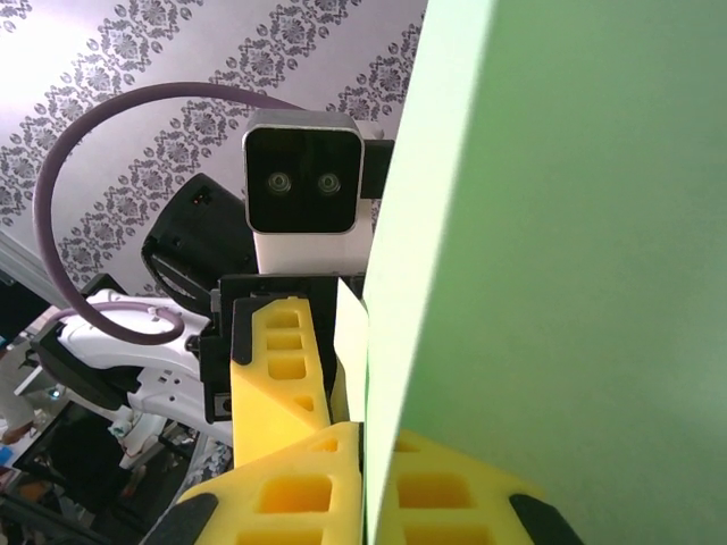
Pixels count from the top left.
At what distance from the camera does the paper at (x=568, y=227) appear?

Approximately 6.7 centimetres.

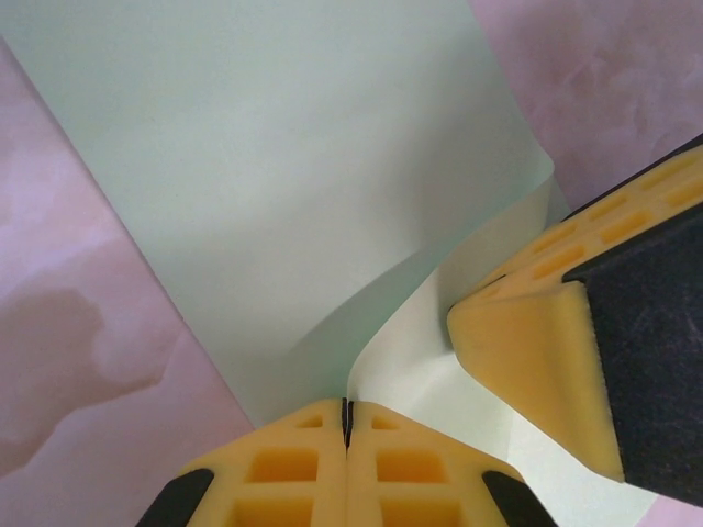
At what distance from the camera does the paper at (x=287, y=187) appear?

Approximately 9.5 centimetres.

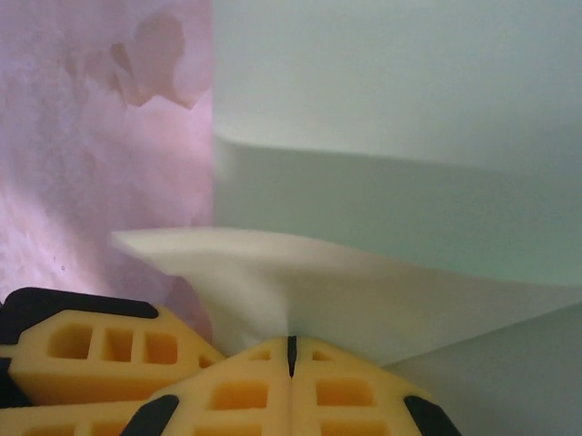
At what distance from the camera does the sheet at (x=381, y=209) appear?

Approximately 7.7 centimetres.

